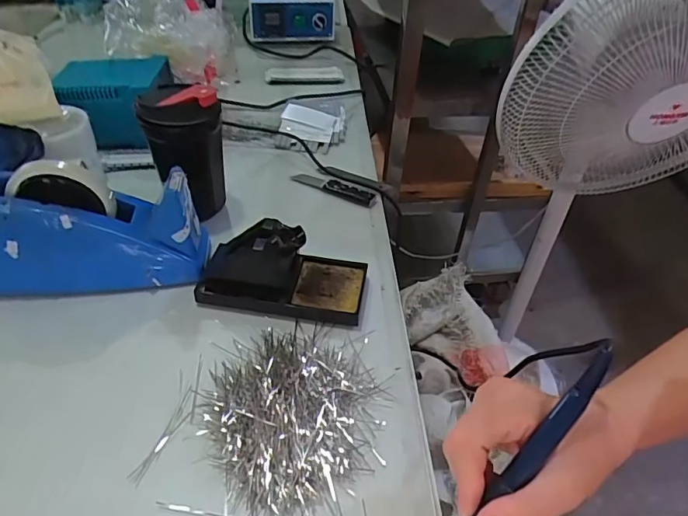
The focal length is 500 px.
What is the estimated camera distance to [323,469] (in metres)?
0.36

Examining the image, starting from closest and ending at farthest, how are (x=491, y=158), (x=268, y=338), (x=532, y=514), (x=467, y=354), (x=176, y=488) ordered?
(x=532, y=514) → (x=176, y=488) → (x=268, y=338) → (x=467, y=354) → (x=491, y=158)

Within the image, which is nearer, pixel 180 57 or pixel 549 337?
pixel 180 57

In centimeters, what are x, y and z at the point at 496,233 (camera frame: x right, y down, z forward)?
(44.9, -7.2, 146.1)

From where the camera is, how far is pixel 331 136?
72.1cm

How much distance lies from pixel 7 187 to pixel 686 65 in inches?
30.38

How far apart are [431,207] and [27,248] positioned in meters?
1.03

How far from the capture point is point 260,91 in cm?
87.0

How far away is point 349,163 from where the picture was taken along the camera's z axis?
0.68m

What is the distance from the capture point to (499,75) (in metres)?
1.33

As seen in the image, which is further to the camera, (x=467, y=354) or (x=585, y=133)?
(x=467, y=354)

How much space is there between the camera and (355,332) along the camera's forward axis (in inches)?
18.38

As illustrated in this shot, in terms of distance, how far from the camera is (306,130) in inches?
28.35

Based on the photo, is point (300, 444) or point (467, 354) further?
point (467, 354)

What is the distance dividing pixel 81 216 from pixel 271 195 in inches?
9.23

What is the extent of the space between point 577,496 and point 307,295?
0.29 meters

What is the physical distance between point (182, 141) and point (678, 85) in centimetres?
61.9

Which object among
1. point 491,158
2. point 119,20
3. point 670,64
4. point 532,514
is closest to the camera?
point 532,514

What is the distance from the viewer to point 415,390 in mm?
430

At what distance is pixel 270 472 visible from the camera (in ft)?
1.17

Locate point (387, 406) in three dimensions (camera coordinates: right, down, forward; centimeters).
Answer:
(3.6, 12.3, 41.0)

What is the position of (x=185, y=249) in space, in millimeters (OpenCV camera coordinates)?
(-156, -8, 489)

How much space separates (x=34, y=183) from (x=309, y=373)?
0.971 ft
